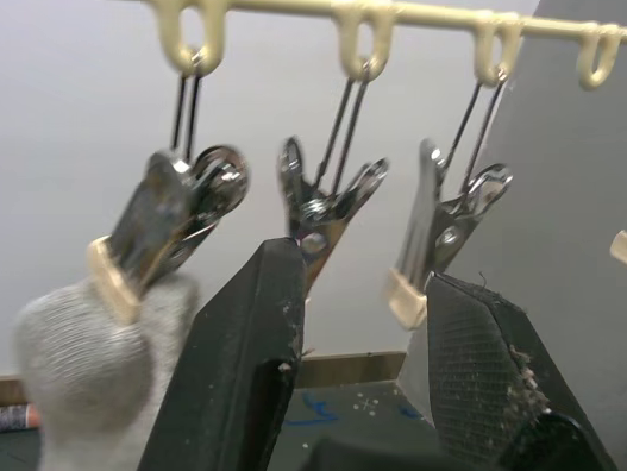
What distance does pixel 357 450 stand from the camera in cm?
4.7

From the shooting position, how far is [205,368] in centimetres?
6.5

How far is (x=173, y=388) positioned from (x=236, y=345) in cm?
1.0

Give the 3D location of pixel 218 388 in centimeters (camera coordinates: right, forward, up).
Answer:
(-1.2, 6.1, -2.0)

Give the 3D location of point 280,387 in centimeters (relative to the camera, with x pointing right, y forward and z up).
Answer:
(-0.5, 6.7, -2.2)

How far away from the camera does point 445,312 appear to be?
0.090 meters

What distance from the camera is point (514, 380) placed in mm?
66

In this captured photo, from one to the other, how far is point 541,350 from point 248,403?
46mm

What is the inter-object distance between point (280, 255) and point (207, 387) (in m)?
0.031

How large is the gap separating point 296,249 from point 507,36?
0.146 meters

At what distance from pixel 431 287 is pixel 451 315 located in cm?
1.2

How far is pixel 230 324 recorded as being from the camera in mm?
71

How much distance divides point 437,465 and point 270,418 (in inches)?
1.00

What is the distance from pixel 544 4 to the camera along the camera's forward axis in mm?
798

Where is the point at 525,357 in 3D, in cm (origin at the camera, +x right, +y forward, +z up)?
(3.2, 6.9, -1.8)

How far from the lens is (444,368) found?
0.085 metres

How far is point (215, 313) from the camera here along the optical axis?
0.074 meters

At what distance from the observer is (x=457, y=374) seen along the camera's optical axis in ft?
0.262
